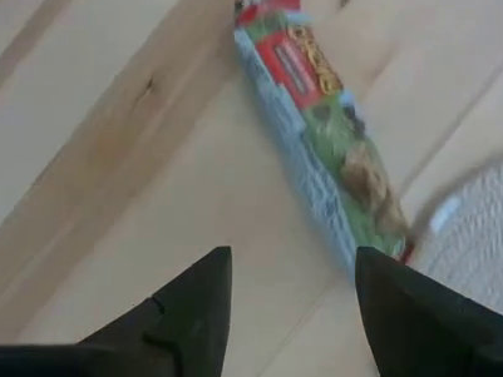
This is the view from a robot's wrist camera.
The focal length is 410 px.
<question>From the wrist camera view, how far is the green bar seen at x=324, y=140 from the fingertips, in mm?</question>
<answer>Approximately 68 mm.</answer>
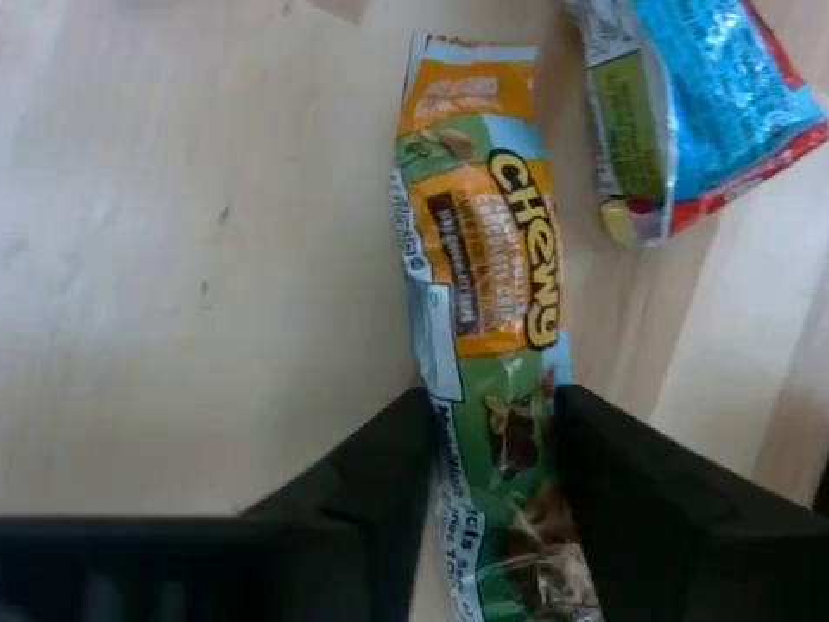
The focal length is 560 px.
<question>From the wrist camera view, how far is the blue-wrapped bar seen at x=695, y=95 from the fingertips, in mm?</question>
<answer>Approximately 65 mm.</answer>
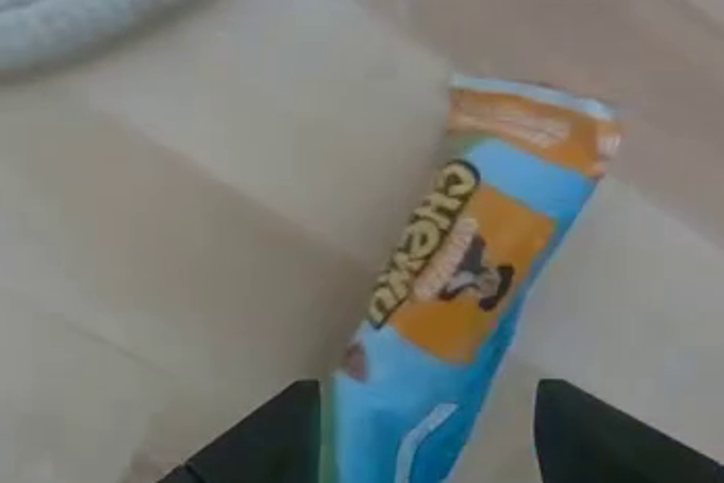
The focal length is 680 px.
<question>From the wrist camera view, how far is the orange-and-blue granola bar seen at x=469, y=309 from the fingertips, in mm?</question>
<answer>Approximately 21 mm.</answer>
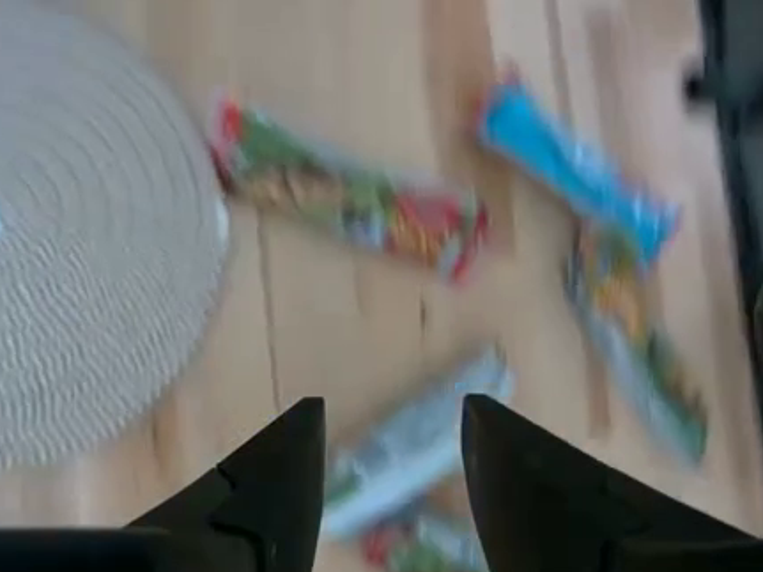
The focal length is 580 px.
<question>From the wrist camera view, how far is the silver bar seen at x=415, y=440 from the fingertips, in mm?</question>
<answer>Approximately 148 mm.</answer>
